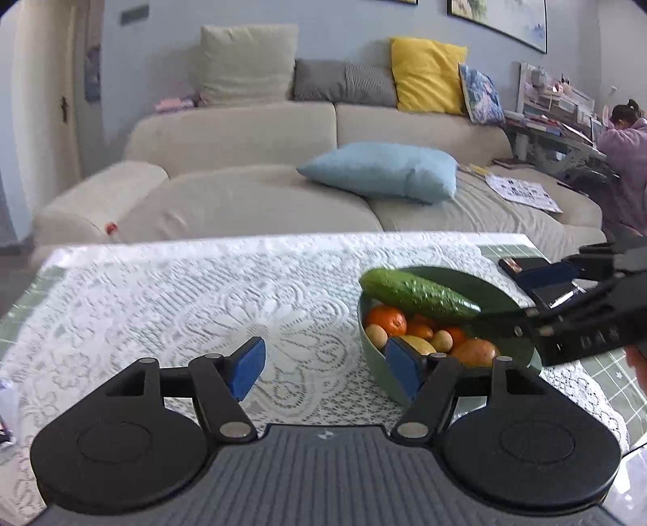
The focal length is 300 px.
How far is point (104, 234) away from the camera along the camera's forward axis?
660mm

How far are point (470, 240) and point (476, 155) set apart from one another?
0.96 meters

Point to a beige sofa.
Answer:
(250, 194)

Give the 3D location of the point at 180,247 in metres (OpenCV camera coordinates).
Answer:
(-0.293, -0.046, 0.565)

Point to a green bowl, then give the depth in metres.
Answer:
(500,295), 0.324 metres

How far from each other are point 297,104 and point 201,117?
0.43 m

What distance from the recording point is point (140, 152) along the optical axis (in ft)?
3.57

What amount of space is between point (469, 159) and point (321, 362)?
1391 mm

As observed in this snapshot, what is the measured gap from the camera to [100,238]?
0.65m

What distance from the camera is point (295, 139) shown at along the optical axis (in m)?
1.19

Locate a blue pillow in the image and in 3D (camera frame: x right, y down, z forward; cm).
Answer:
(384, 170), at (16.0, -26.8, 77.3)

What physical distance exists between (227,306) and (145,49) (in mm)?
1494

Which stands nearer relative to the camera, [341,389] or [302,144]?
[341,389]

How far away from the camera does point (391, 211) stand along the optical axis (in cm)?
77.6

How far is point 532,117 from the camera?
113.5cm

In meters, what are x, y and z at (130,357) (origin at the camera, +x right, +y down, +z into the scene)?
(-0.246, 0.111, 0.314)

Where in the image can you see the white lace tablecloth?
[182, 291]

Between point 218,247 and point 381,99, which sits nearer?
point 218,247

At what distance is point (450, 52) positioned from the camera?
3.699 feet

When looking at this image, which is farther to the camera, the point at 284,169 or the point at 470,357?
the point at 284,169

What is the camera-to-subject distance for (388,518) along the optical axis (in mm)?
35

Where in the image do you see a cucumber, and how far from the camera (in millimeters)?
(416, 293), 304 millimeters
